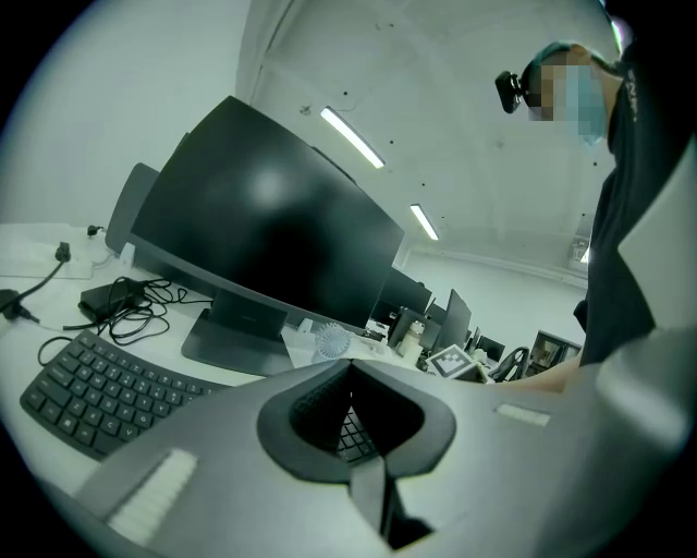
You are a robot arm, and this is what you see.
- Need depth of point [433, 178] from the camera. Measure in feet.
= 8.6
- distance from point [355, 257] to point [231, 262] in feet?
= 0.8
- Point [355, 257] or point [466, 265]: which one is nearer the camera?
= point [355, 257]
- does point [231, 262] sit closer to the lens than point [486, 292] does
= Yes
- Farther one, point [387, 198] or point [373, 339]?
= point [387, 198]
